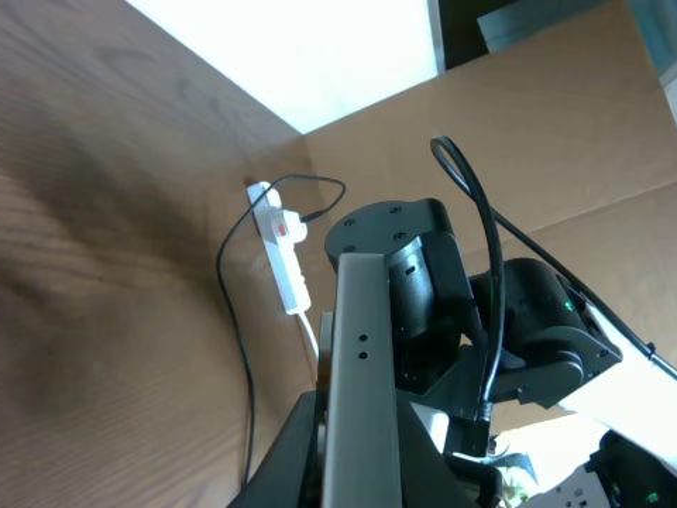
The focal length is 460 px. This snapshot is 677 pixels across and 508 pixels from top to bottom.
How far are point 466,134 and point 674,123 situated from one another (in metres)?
0.438

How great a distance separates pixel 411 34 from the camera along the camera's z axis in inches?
33.90

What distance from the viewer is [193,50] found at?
718 millimetres

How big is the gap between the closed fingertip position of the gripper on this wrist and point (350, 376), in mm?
17

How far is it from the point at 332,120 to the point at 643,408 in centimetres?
97.1

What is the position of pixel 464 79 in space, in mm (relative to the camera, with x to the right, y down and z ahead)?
(295, -406, 1050)

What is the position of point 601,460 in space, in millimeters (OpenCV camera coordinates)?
(239, 188, 399)

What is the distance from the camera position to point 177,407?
415mm

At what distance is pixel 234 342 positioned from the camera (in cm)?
54.4

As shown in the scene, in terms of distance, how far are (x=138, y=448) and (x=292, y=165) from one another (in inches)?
29.02

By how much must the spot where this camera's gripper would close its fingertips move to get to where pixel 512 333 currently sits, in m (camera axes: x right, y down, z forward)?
(0.092, 0.011, 0.155)

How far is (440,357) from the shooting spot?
270mm

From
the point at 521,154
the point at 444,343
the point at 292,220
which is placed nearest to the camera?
the point at 444,343

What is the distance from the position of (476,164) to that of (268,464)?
103.9 centimetres

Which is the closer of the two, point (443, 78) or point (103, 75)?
point (103, 75)

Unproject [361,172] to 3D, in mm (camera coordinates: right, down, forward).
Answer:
(58, -195, 1103)

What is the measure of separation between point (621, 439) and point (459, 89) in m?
0.859

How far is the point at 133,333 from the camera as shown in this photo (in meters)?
0.396

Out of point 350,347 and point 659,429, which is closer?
point 350,347

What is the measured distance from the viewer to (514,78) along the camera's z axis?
3.343ft

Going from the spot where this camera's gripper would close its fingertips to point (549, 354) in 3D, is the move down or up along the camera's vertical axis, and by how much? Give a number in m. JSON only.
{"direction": "down", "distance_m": 0.023}

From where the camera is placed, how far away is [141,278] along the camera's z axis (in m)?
0.431

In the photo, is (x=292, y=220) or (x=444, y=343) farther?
(x=292, y=220)

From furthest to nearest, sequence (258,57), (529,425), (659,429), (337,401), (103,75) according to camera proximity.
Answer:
(529,425)
(258,57)
(103,75)
(659,429)
(337,401)

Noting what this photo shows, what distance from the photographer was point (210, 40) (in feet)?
2.310

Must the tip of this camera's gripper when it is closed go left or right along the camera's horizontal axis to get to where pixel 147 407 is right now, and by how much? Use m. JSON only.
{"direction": "left", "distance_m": 0.161}

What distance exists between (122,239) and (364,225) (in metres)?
0.270
